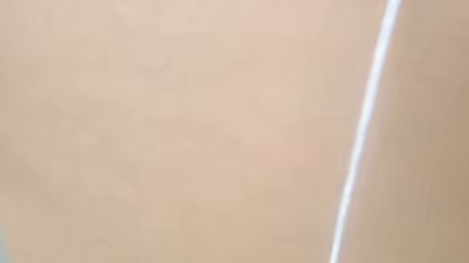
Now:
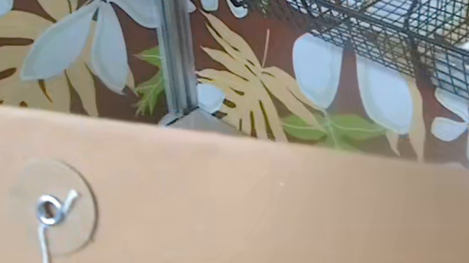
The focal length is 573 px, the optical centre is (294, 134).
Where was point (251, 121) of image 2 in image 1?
out of view
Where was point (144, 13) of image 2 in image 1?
out of view
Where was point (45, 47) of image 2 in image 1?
out of view
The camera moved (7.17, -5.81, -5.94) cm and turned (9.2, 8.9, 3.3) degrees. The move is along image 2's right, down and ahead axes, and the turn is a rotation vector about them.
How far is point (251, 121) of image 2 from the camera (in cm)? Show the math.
Match in image 1: out of view, so can't triangulate
Estimated depth ≈ 88.5 cm
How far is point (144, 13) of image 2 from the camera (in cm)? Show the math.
Match in image 1: out of view, so can't triangulate
Estimated depth ≈ 86.6 cm
